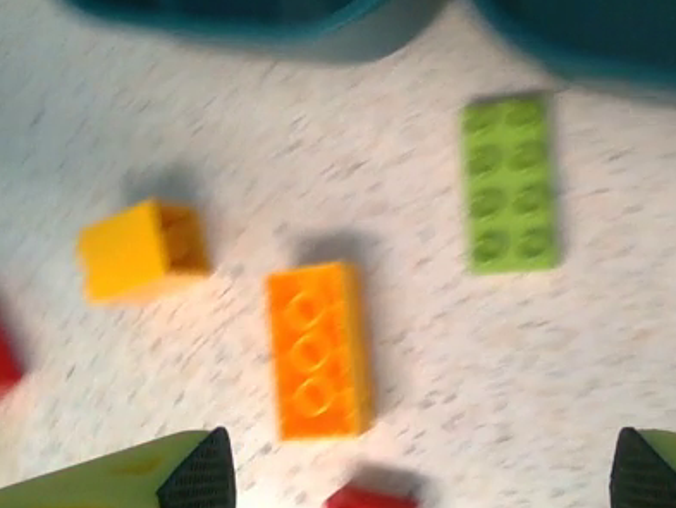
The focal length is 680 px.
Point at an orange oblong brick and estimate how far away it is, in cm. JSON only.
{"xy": [319, 350], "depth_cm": 25.1}
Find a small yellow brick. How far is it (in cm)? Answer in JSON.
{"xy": [141, 247], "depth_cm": 26.5}
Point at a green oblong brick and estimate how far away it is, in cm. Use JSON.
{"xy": [511, 181], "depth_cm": 24.7}
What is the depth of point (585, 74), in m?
0.191
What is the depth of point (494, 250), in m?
0.246
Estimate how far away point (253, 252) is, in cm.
28.6
